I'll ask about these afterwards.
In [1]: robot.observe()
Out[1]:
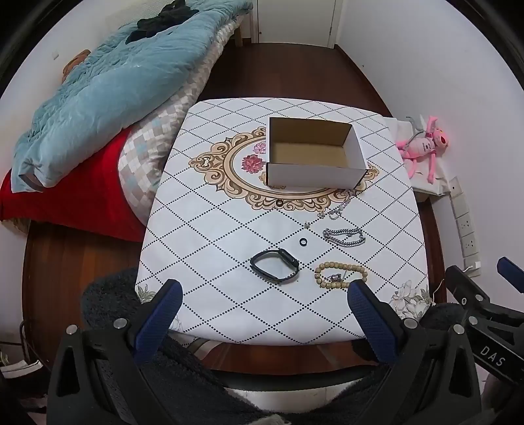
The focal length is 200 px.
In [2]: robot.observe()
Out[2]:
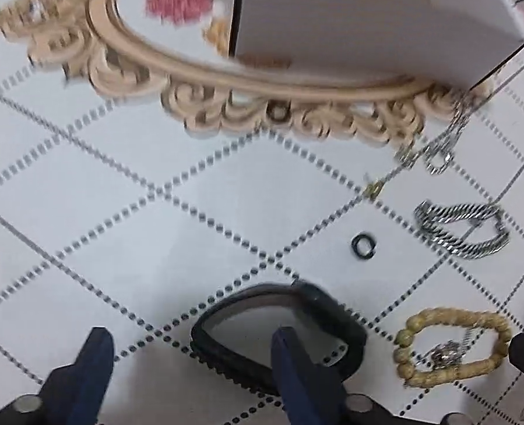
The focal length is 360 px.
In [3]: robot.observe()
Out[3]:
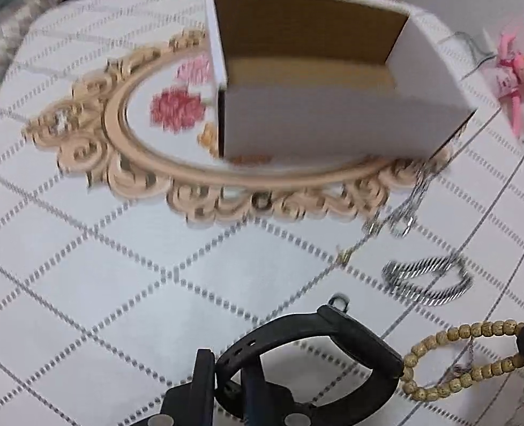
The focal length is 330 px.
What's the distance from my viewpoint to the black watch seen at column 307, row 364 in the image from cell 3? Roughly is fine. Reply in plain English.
It's roughly 18 cm from the lens.
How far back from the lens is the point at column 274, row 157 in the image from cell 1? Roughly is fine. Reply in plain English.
The point at column 274, row 157 in the image from cell 1 sits about 40 cm away.
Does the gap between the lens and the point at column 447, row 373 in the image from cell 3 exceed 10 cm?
yes
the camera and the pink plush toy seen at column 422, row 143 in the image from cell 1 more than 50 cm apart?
yes
